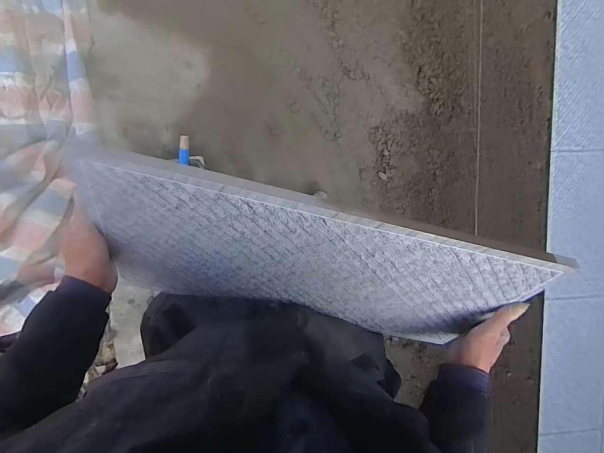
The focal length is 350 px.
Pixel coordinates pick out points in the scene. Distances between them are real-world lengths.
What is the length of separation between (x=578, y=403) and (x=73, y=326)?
6.463 ft

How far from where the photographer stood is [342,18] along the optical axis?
140.9 centimetres

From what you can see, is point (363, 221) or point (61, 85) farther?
point (61, 85)

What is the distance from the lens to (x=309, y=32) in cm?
145.6

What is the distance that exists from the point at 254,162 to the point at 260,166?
3.0 centimetres

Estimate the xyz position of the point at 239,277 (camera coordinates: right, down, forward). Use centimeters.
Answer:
(-9.4, 7.7, 52.5)

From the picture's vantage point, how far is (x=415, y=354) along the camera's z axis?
153.9 cm

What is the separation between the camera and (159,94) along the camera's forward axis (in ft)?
4.623

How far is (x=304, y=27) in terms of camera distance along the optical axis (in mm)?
1454

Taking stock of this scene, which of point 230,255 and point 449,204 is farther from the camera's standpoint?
point 449,204

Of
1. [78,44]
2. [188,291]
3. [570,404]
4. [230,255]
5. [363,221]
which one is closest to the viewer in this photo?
[363,221]

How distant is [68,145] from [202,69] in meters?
0.598

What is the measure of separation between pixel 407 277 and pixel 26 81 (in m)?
1.592

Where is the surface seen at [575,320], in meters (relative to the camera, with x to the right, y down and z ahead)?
(1.140, 0.392, 1.474)

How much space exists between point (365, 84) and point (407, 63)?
0.184m

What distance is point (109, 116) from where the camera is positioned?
139.6cm

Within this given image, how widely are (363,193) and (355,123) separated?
0.294 meters

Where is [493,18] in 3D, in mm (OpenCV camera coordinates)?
(718, -780, 1337)

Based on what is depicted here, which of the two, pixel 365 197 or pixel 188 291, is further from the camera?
pixel 365 197

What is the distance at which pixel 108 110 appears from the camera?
4.571 feet

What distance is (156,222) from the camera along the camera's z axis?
43.3 centimetres

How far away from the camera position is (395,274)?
48.2cm

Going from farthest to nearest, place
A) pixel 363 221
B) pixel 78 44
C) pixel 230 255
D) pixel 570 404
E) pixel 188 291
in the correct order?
pixel 570 404, pixel 78 44, pixel 188 291, pixel 230 255, pixel 363 221
